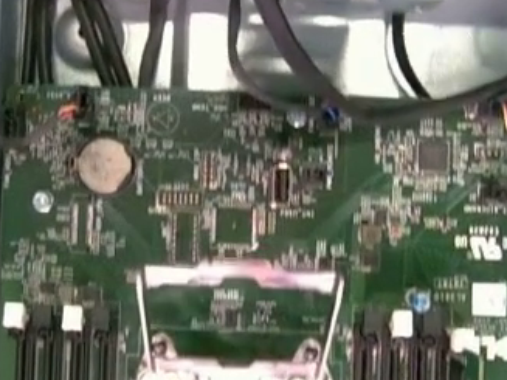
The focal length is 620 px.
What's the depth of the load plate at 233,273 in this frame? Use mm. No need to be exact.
229
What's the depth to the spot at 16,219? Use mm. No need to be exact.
227
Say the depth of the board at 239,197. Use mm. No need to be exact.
231
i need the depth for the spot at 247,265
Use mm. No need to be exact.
229
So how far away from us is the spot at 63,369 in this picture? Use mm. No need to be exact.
224
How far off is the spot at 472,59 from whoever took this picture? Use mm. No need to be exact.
250
